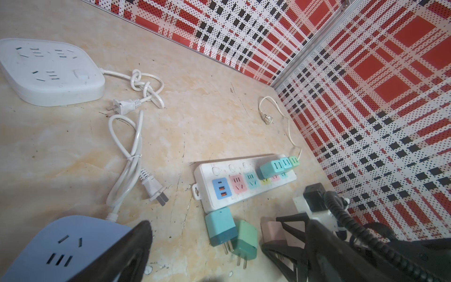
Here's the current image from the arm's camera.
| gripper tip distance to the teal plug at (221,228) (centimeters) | 17.2 |
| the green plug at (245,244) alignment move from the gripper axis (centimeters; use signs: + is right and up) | 2.8, -16.8 |
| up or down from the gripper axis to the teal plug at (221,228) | down |
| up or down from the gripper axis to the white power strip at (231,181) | down |
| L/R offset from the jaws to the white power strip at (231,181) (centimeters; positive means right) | 0.6 |
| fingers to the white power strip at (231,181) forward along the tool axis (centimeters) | 17.5 |
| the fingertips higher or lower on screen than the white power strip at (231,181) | lower |
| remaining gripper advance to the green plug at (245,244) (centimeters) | 9.4 |
